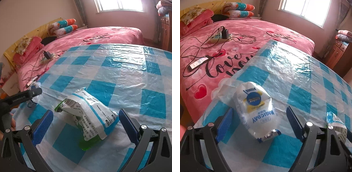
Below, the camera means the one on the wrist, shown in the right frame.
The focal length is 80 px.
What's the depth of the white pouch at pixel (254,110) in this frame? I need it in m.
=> Roughly 0.110 m.
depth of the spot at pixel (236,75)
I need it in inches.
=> I'd estimate 6.8 in.
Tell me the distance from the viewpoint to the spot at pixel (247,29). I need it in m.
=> Roughly 0.674 m from the viewpoint.
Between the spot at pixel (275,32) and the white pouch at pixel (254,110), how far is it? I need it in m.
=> It's about 0.872 m.
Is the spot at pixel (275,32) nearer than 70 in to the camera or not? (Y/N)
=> Y
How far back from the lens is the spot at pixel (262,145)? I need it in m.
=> Somewhere near 0.095 m.
